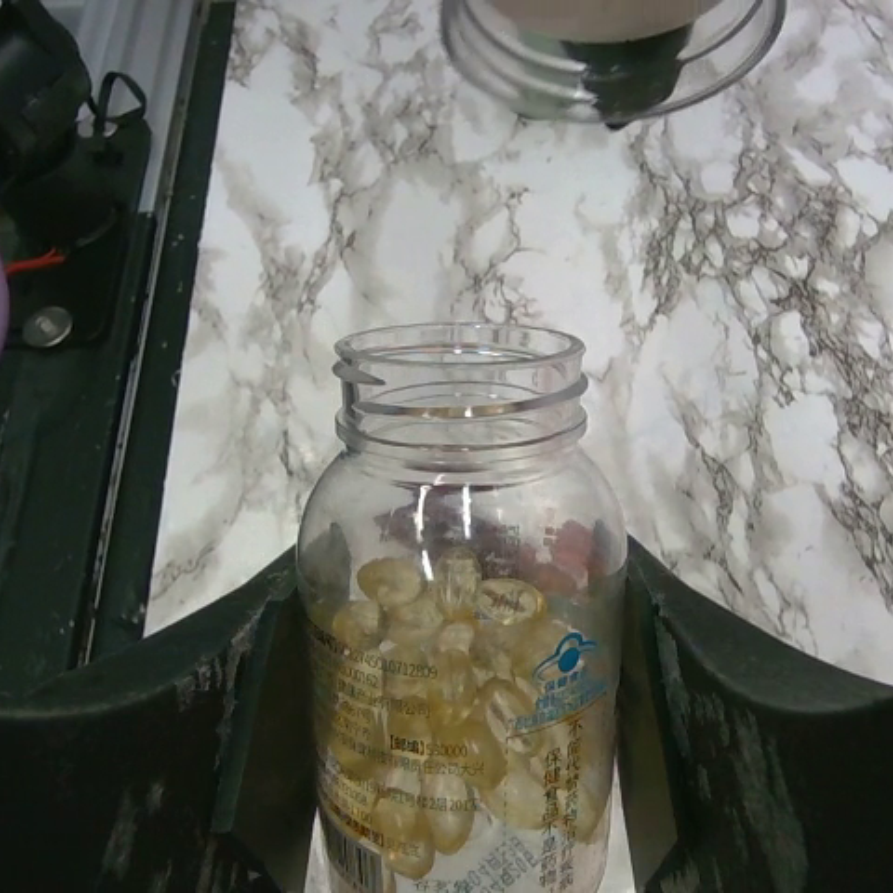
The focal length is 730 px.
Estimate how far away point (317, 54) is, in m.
0.568
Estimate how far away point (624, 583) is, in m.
0.114
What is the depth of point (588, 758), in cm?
10.4
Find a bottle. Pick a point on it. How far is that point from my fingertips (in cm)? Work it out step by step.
Where the fingertips would meet: pixel (469, 547), depth ≈ 14.9 cm
Bottle: pixel (464, 544), depth ≈ 9.3 cm
Ahead = object depth − fingertip depth = 9.3 − 14.9 = -5.6 cm
Right of the fingertips ≈ 0.2 cm
Down from the fingertips ≈ -0.8 cm
Distance = √(ahead² + right² + down²) = √((-5.6)² + 0.2² + (-0.8)²) = 5.7 cm
